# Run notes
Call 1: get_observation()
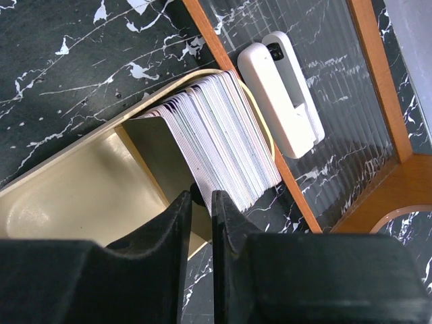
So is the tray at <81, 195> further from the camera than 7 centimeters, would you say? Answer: yes
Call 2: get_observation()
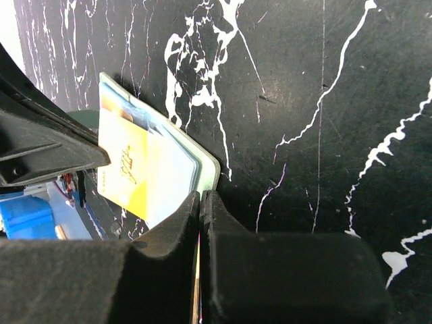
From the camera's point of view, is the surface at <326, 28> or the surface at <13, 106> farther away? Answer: the surface at <13, 106>
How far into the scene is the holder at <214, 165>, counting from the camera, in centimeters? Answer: 14.5 centimeters
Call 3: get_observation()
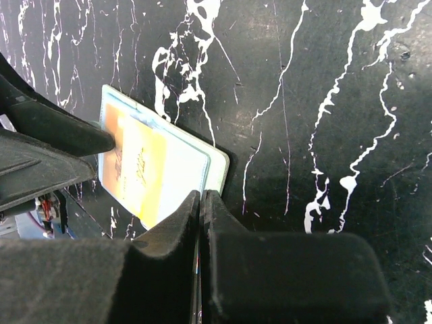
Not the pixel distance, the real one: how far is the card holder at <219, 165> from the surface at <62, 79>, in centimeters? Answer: 25.4 centimeters
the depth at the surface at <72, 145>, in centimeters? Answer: 23.4 centimeters
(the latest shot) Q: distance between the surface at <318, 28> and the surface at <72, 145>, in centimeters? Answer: 21.3 centimeters
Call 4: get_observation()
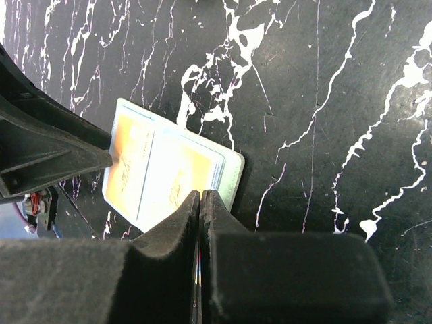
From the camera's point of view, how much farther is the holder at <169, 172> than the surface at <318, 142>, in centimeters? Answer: 6.5 centimeters
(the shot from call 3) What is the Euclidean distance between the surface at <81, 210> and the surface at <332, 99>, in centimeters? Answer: 35.6 centimeters
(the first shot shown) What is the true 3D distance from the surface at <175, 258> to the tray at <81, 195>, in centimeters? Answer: 13.0 centimeters
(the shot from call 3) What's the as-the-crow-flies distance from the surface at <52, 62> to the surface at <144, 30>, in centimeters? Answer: 19.7 centimeters
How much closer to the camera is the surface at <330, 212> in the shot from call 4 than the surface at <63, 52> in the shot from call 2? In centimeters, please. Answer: 19.1 centimeters
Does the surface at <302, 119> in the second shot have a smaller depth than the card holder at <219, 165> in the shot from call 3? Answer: yes
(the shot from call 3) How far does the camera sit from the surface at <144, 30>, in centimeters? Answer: 19.5 centimeters
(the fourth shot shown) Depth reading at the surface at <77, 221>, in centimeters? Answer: 34.8 centimeters
